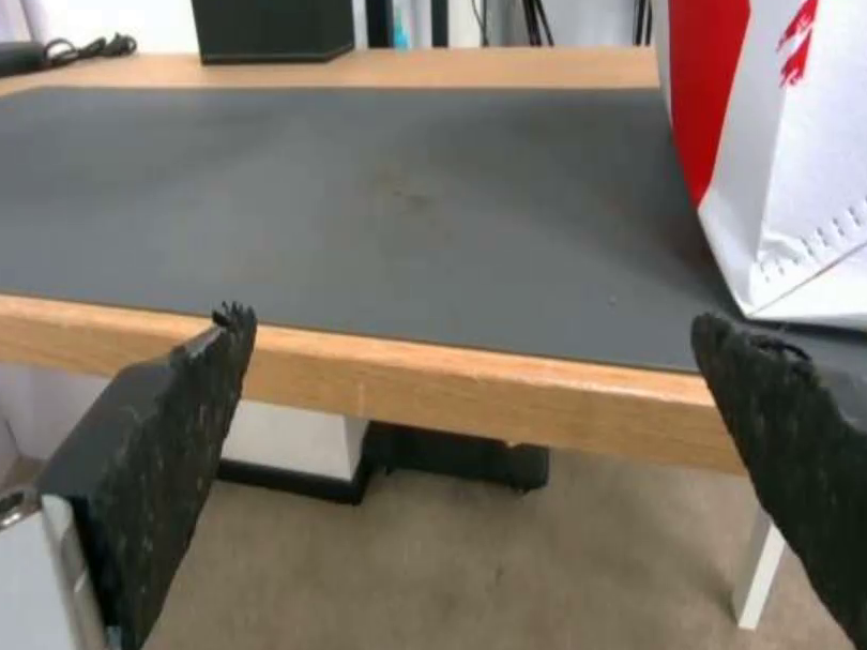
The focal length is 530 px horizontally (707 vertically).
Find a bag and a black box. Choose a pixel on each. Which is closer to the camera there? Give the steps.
Bag: at (800, 46), depth: about 17.9 cm
Black box: at (264, 12), depth: about 72.8 cm
Compare the depths: 17.9 < 72.8
Closer to the camera: bag
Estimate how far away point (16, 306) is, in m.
0.262
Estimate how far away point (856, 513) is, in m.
0.082
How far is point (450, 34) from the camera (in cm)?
184.1
